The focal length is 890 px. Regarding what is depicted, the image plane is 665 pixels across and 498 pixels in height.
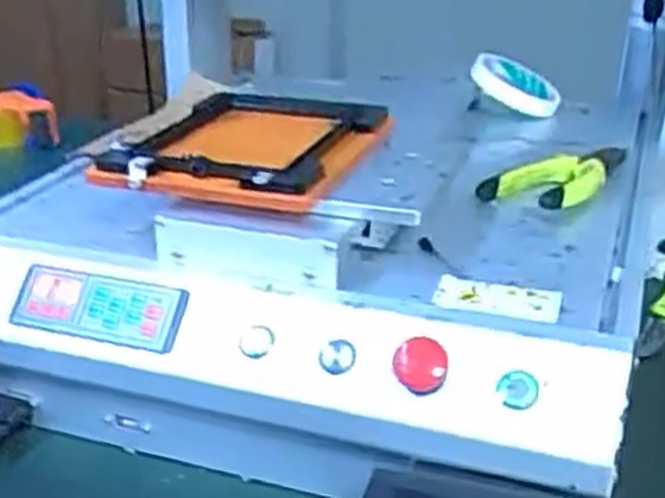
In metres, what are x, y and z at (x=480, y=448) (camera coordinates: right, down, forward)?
(0.077, 0.105, 0.463)

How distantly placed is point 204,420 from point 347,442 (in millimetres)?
96

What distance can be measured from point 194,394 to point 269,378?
50mm

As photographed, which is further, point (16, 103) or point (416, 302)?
point (16, 103)

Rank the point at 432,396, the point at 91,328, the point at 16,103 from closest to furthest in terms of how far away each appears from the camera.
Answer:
the point at 432,396
the point at 91,328
the point at 16,103

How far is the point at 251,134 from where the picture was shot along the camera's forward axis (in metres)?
0.722

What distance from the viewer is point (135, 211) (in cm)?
64.4

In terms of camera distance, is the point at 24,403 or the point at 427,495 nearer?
the point at 427,495

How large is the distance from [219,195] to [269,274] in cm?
6.0

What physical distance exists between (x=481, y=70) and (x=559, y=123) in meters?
0.091

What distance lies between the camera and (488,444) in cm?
46.1

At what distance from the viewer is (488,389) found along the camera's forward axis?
18.50 inches

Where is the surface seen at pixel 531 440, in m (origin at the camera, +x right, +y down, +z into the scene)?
(0.102, 0.099, 0.455)

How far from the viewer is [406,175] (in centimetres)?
60.4

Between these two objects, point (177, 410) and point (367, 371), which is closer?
point (367, 371)

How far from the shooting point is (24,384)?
568 mm

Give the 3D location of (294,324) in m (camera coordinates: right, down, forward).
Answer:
(-0.022, 0.044, 0.509)

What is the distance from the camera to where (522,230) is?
25.00 inches

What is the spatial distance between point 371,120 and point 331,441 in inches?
10.38

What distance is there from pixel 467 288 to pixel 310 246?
9.7 centimetres

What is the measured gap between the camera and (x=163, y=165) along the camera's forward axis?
1.858 feet

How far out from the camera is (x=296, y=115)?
70.6 centimetres

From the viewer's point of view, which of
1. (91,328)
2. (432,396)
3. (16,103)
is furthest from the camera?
(16,103)
